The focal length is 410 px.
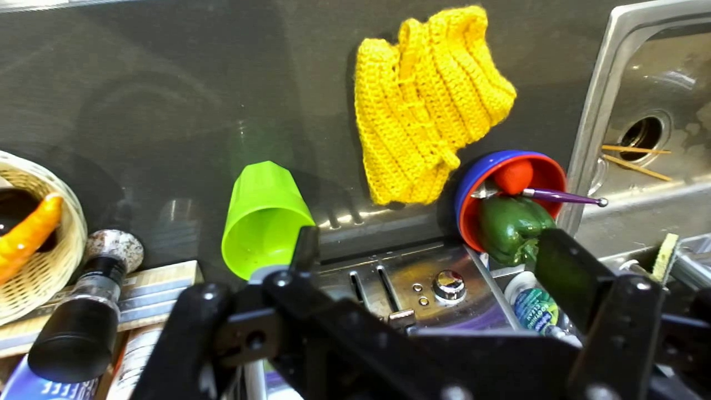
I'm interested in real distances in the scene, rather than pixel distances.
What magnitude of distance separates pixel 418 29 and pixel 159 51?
22.8cm

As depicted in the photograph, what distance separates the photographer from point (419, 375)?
74 millimetres

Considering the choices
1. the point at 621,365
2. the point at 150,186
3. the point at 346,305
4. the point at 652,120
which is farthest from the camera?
the point at 652,120

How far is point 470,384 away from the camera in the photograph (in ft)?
0.246

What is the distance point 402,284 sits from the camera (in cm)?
47.1

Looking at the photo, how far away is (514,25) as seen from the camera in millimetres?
429

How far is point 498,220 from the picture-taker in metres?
0.480

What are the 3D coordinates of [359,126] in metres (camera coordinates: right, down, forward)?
(0.003, -0.075, 0.417)

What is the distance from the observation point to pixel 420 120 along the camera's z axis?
0.412 metres

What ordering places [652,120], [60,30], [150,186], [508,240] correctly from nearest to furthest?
[60,30], [150,186], [508,240], [652,120]

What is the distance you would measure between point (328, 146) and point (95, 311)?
26.6cm

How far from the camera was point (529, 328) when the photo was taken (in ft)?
2.001

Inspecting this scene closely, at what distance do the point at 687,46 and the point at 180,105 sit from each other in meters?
0.787

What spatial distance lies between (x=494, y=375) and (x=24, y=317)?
509mm

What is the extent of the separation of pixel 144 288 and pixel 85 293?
0.074m

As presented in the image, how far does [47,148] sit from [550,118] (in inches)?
21.47

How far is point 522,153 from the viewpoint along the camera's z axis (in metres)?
0.464

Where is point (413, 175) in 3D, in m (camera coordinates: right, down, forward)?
(0.063, -0.027, 0.442)

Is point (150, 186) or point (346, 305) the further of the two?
point (150, 186)

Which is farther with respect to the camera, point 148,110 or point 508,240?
point 508,240

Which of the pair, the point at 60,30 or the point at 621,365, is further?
the point at 60,30

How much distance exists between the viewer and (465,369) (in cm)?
8.3

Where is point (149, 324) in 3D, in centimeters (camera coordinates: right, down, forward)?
(-21.3, 12.9, 42.1)
